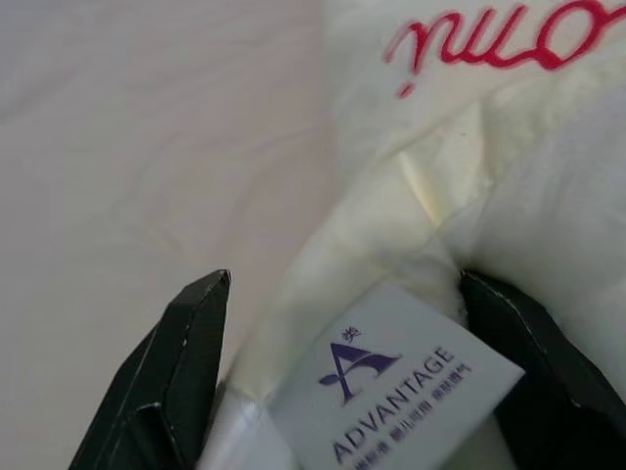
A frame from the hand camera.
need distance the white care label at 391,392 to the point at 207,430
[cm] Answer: About 3.8 centimeters.
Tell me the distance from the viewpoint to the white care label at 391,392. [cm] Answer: Roughly 6.8 centimeters.
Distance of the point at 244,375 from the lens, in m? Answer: I'd estimate 0.085 meters.
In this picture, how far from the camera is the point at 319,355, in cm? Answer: The camera is 7.8 centimeters from the point at 319,355.
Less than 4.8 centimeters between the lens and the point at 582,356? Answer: no
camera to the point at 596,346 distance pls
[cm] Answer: Maybe 7.1 centimeters.
